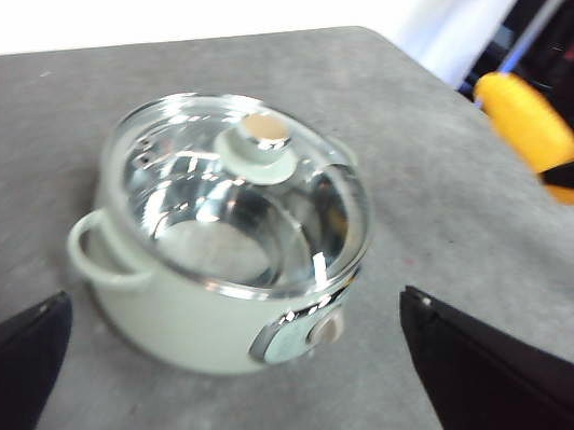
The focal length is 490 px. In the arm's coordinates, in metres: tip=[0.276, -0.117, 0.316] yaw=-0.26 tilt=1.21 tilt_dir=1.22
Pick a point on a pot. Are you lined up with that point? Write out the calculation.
Pot: pixel (227, 226)
Going straight down, the gripper lands: below the image
Gap right in the image ≈ 0.052 m
Gap up in the image ≈ 0.319 m
Image right, in the arm's axes = (cos(yaw), sin(yaw)) = (cos(-0.26), sin(-0.26)) = (0.966, -0.257)
Image up, in the arm's axes = (-sin(yaw), cos(yaw)) = (0.257, 0.966)
Move = gap right · image right + gap up · image up = 0.052 · (0.966, -0.257) + 0.319 · (0.257, 0.966) = (0.132, 0.295) m
New position = tip + move = (0.276, -0.117) + (0.132, 0.295) = (0.408, 0.178) m
Length of the move = √(0.132² + 0.295²) = 0.323 m
Lined up (within 0.02 m)? 0.323 ≥ 0.02, so no
